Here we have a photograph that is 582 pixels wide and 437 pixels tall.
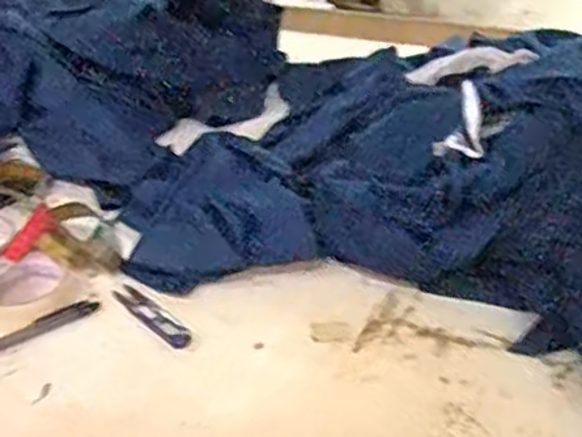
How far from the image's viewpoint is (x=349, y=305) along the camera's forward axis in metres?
0.674

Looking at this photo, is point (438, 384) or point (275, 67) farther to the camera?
point (275, 67)

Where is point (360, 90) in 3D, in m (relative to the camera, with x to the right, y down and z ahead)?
(0.082, -0.151, 0.941)

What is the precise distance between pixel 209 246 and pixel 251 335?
4.96 inches

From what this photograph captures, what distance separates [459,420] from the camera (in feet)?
1.829

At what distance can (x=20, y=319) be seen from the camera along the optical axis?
648 mm

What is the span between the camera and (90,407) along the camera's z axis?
0.577 metres

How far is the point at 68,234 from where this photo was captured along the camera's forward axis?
750 millimetres

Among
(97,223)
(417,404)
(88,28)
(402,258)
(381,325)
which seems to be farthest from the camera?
(88,28)

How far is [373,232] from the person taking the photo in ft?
2.393

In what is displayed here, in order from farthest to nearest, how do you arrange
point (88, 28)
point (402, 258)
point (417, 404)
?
1. point (88, 28)
2. point (402, 258)
3. point (417, 404)

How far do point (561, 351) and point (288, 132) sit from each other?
427mm

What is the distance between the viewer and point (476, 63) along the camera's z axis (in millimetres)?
866

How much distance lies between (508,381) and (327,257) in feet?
0.683

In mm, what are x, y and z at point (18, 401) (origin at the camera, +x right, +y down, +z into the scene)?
(-202, 136, 577)

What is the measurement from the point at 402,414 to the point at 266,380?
10.5cm

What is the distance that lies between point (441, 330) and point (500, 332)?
0.047m

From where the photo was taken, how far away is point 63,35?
107.5 cm

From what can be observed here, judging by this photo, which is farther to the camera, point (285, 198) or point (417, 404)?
point (285, 198)

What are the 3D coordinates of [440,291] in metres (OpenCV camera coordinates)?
(0.130, 0.064, 0.692)

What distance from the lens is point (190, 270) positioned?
715 mm

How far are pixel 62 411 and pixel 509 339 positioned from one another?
0.350 metres
